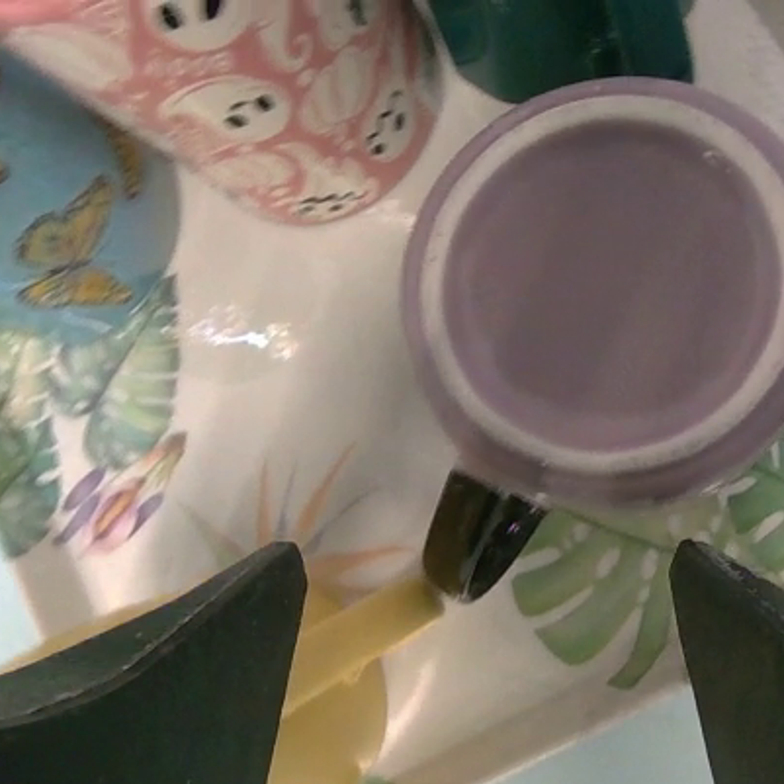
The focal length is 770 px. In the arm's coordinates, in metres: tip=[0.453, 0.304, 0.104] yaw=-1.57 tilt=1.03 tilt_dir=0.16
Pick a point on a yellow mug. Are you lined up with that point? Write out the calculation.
Yellow mug: pixel (333, 724)
Spot straight below the gripper: (516, 561)
Error right in the picture ≈ -0.058 m
Error up in the picture ≈ -0.044 m
Picture right, in the arm's axes = (cos(yaw), sin(yaw)) = (cos(-1.57), sin(-1.57)) = (0.001, -1.000)
Picture up, in the arm's axes = (-sin(yaw), cos(yaw)) = (1.000, 0.001)
Move = error right * picture right + error up * picture up = -0.058 * (0.001, -1.000) + (-0.044) * (1.000, 0.001) = (-0.044, 0.058) m
Target = tip + move = (0.453, 0.304) + (-0.044, 0.058) = (0.409, 0.362) m
Length of the move = sqrt((-0.044)^2 + 0.058^2) = 0.073 m
Lined up (within 0.02 m)? 0.073 >= 0.02, so no
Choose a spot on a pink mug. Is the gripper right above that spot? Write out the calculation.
Pink mug: pixel (302, 102)
Spot straight below the gripper: (516, 561)
Error right in the picture ≈ -0.051 m
Error up in the picture ≈ 0.113 m
Picture right, in the arm's axes = (cos(yaw), sin(yaw)) = (cos(-1.57), sin(-1.57)) = (0.001, -1.000)
Picture up, in the arm's axes = (-sin(yaw), cos(yaw)) = (1.000, 0.001)
Move = error right * picture right + error up * picture up = -0.051 * (0.001, -1.000) + 0.113 * (1.000, 0.001) = (0.113, 0.051) m
Target = tip + move = (0.453, 0.304) + (0.113, 0.051) = (0.566, 0.355) m
Length of the move = sqrt(0.113^2 + 0.051^2) = 0.124 m
Lined up (within 0.02 m)? 0.124 >= 0.02, so no
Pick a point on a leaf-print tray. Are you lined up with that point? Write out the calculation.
Leaf-print tray: pixel (255, 411)
Spot straight below the gripper: (516, 561)
Error right in the picture ≈ -0.100 m
Error up in the picture ≈ 0.050 m
Picture right, in the arm's axes = (cos(yaw), sin(yaw)) = (cos(-1.57), sin(-1.57)) = (0.001, -1.000)
Picture up, in the arm's axes = (-sin(yaw), cos(yaw)) = (1.000, 0.001)
Move = error right * picture right + error up * picture up = -0.100 * (0.001, -1.000) + 0.050 * (1.000, 0.001) = (0.050, 0.100) m
Target = tip + move = (0.453, 0.304) + (0.050, 0.100) = (0.503, 0.404) m
Length of the move = sqrt(0.050^2 + 0.100^2) = 0.112 m
Lined up (within 0.02 m)? 0.112 >= 0.02, so no
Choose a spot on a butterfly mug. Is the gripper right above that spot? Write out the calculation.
Butterfly mug: pixel (16, 214)
Spot straight below the gripper: (516, 561)
Error right in the picture ≈ -0.135 m
Error up in the picture ≈ 0.094 m
Picture right, in the arm's axes = (cos(yaw), sin(yaw)) = (cos(-1.57), sin(-1.57)) = (0.001, -1.000)
Picture up, in the arm's axes = (-sin(yaw), cos(yaw)) = (1.000, 0.001)
Move = error right * picture right + error up * picture up = -0.135 * (0.001, -1.000) + 0.094 * (1.000, 0.001) = (0.094, 0.135) m
Target = tip + move = (0.453, 0.304) + (0.094, 0.135) = (0.547, 0.439) m
Length of the move = sqrt(0.094^2 + 0.135^2) = 0.165 m
Lined up (within 0.02 m)? 0.165 >= 0.02, so no
